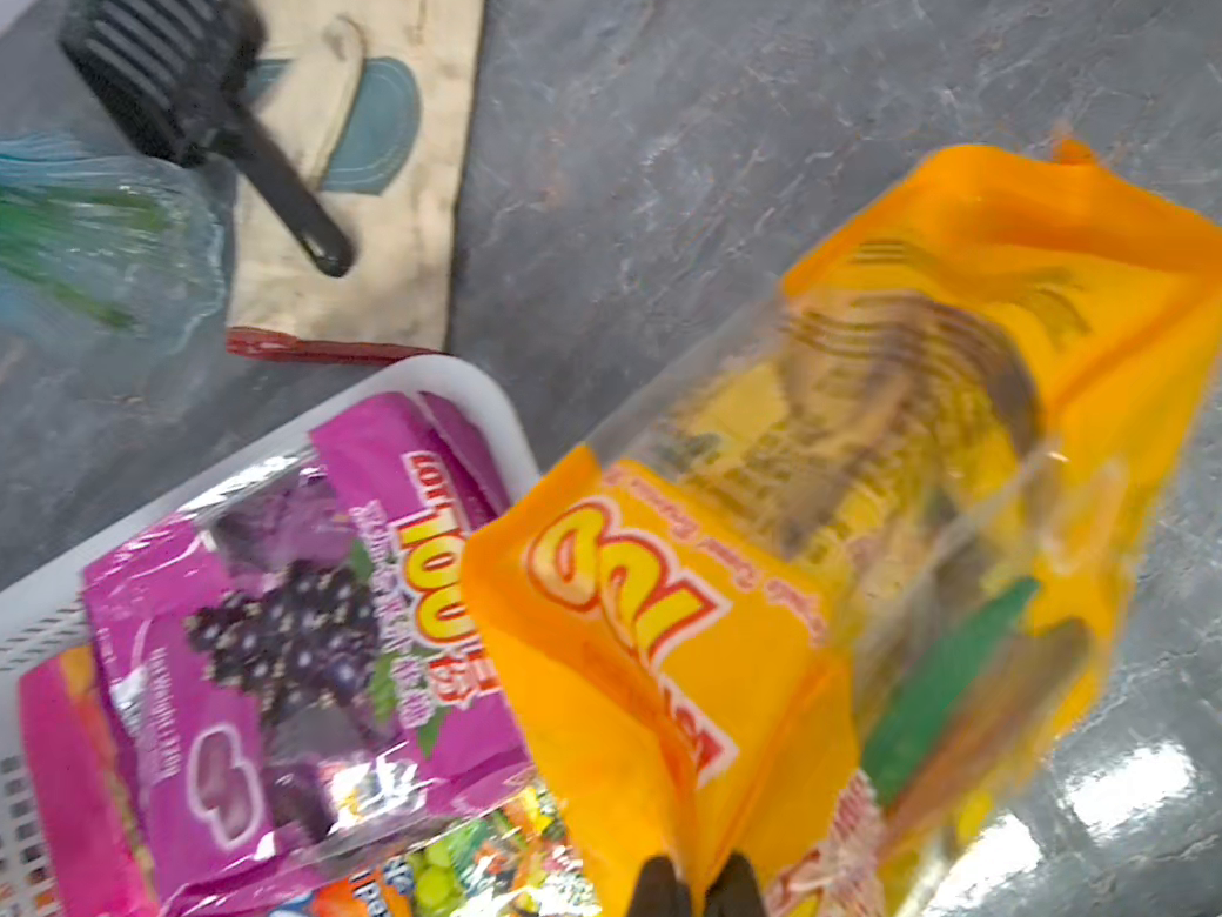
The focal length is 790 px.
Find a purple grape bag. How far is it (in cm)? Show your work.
Location: (313, 716)
Edges: (240, 474), (391, 836)
Span in pixels = sqrt((391 - 240)^2 + (836 - 474)^2) = 392 px
Real span ≈ 12.8 cm
Depth = focal length * real span / span in pixels = 790 * 12.8 / 392 = 25.8 cm
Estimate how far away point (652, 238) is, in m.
0.38
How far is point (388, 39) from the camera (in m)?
0.41
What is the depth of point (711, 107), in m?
0.38
